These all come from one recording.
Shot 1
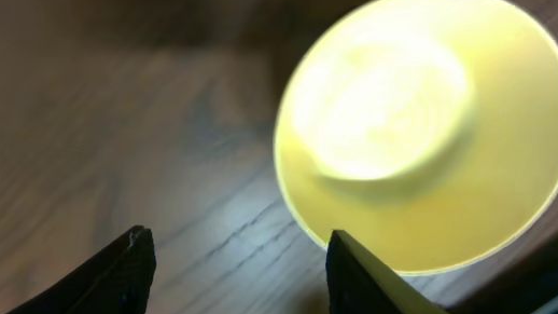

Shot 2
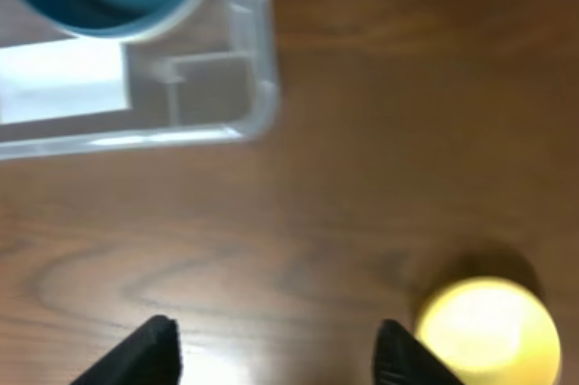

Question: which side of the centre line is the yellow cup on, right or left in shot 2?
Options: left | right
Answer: right

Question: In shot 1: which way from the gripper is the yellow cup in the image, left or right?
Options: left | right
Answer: right

